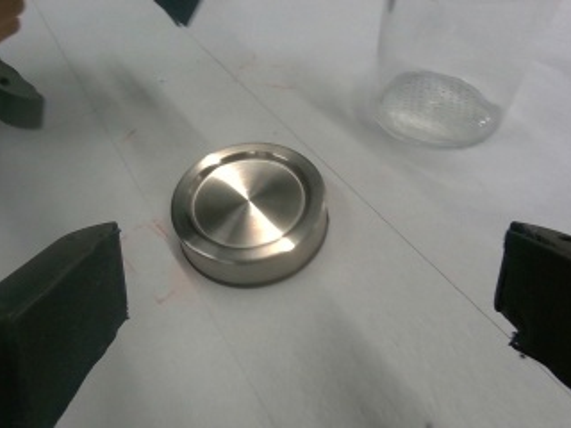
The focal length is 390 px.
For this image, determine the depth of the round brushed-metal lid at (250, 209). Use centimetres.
The camera is 17.5 centimetres from the round brushed-metal lid at (250, 209).

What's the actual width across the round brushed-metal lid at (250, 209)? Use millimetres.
roughly 66 millimetres

